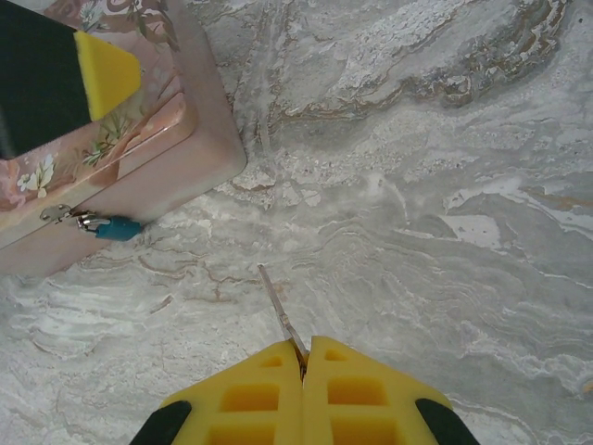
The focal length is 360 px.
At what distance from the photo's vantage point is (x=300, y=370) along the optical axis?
7.5 cm

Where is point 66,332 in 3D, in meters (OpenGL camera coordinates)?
(-0.207, -0.098, -0.320)

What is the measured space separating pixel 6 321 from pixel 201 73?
1.007ft

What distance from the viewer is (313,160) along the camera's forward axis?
273 mm

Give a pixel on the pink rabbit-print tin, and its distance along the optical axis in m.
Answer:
(139, 158), 0.230 m

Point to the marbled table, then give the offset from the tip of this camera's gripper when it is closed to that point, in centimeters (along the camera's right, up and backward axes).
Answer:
(445, 185), offset (9.5, 6.0, -14.2)

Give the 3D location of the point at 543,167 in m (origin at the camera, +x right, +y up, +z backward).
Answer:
(0.149, 0.034, -0.218)

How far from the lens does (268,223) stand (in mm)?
275

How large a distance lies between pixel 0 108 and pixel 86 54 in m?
0.038

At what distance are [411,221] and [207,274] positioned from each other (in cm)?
15.8

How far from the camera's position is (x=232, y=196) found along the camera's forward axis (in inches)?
11.49

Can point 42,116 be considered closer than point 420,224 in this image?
Yes

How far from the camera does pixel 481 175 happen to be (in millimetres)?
229

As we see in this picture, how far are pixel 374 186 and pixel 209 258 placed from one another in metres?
0.138

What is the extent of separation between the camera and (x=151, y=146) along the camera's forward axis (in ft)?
0.737

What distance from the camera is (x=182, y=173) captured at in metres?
0.265

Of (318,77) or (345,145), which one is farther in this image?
(318,77)

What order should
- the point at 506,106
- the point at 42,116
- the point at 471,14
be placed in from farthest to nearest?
1. the point at 471,14
2. the point at 506,106
3. the point at 42,116

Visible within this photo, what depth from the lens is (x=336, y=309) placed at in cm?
24.1
